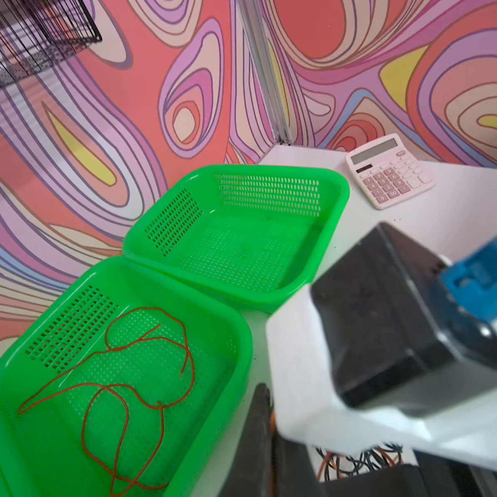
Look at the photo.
- need width of the calculator
Answer in a sentence.
- The real-world width of the calculator is close to 0.122 metres.
- What's the spatial distance between the perforated green plastic basket at (237, 232) and the calculator at (392, 177)? Answer in a sentence.
- Between the perforated green plastic basket at (237, 232) and the calculator at (392, 177), the distance is 0.324 metres.
- camera to the perforated green plastic basket at (237, 232) distance pls
Answer in a sentence.
- The range from the camera to the perforated green plastic basket at (237, 232) is 0.589 metres.
